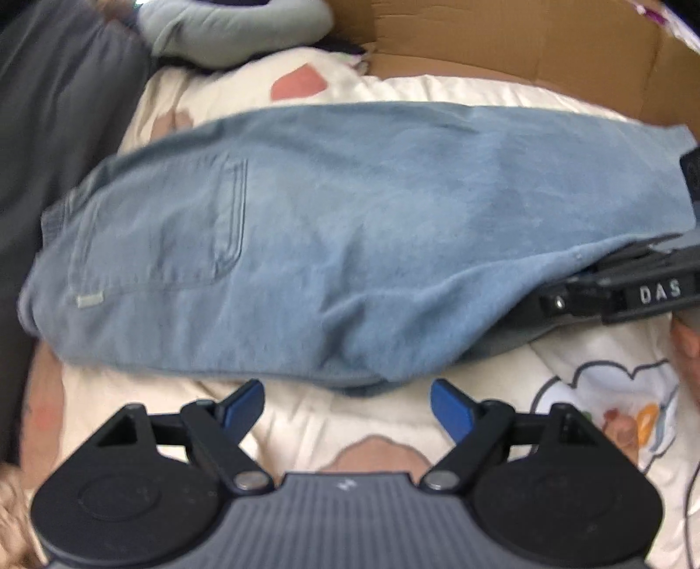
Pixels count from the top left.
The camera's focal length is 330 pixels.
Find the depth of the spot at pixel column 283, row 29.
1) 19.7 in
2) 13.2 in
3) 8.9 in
2

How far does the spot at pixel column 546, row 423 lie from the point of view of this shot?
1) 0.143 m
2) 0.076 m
2

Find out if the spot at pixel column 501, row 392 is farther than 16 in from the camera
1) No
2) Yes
1

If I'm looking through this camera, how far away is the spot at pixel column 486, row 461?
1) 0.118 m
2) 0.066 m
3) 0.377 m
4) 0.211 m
2

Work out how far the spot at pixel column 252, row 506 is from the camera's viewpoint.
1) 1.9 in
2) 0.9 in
1

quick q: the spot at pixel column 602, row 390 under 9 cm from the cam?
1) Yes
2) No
2

